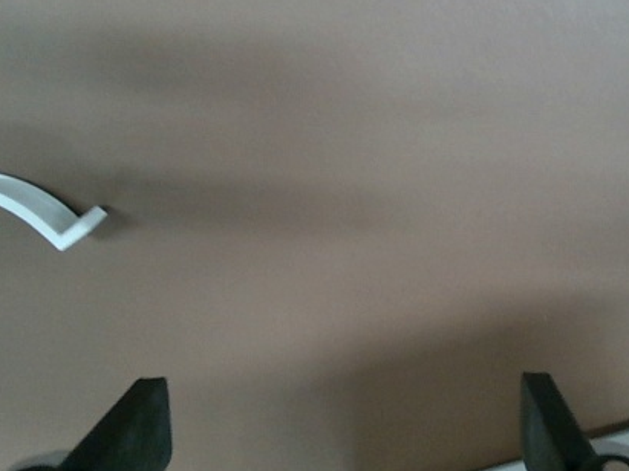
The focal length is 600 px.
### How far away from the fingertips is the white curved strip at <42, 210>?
274 mm in a straight line.

